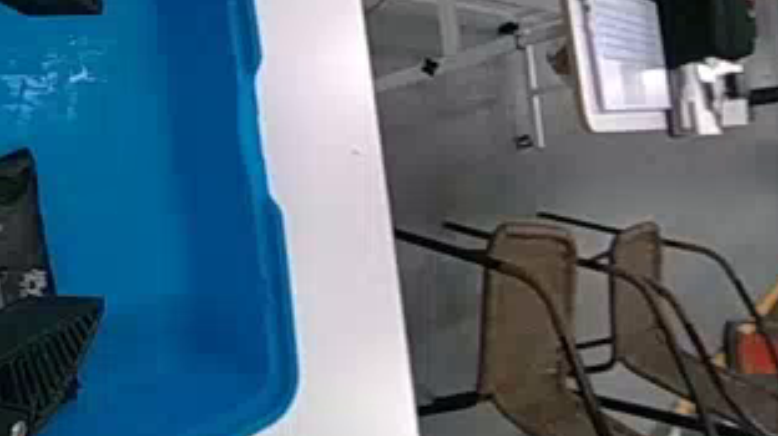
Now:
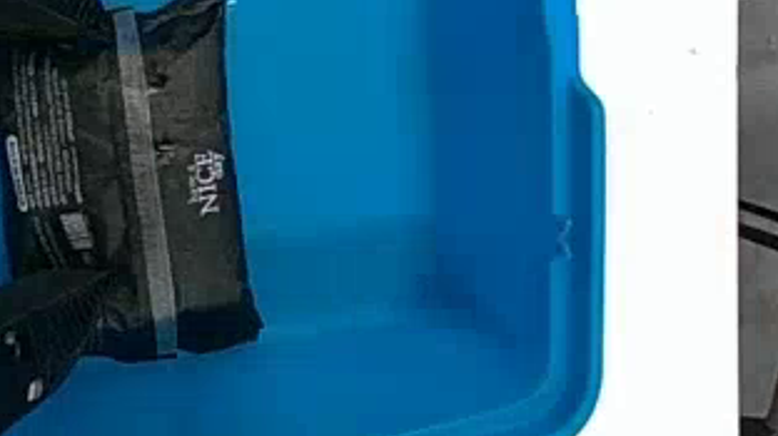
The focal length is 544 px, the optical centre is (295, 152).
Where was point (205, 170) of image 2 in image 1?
[33, 284]
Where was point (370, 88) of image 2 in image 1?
[143, 205]
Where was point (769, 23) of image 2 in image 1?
[448, 91]
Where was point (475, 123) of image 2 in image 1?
[214, 224]
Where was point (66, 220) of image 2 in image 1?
out of view
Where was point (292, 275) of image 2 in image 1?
[98, 346]
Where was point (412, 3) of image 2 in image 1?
[168, 145]
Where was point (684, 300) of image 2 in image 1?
[367, 313]
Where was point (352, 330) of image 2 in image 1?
[145, 377]
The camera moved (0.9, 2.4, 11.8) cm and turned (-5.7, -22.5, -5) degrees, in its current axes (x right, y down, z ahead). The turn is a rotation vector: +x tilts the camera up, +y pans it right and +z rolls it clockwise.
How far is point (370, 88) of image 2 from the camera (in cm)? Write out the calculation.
In image 1: (143, 205)
Lens distortion: small
Without the rotation = (143, 205) rotated by (5.7, 22.5, 5) degrees = (359, 146)
Parallax in y = 146 − 88 = 58 px
Pixels from centre = 146 − 152 = -6 px
Depth = (focal length × move down − pixels from centre × move ahead) / parallax = (544 × 2.4 − (-6) × 11.8) / 58 = (1305.6 − (-70.8)) / 58 = 1376.4 / 58 = 23.7 cm
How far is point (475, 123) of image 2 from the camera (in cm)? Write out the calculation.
In image 1: (214, 224)
Lens distortion: small
Without the rotation = (214, 224) rotated by (5.7, 22.5, 5) degrees = (427, 172)
Parallax in y = 172 − 123 = 49 px
Pixels from centre = 172 − 152 = 20 px
Depth = (focal length × move down − pixels from centre × move ahead) / parallax = (544 × 2.4 − 20 × 11.8) / 49 = (1305.6 − 236) / 49 = 1069.6 / 49 = 21.8 cm
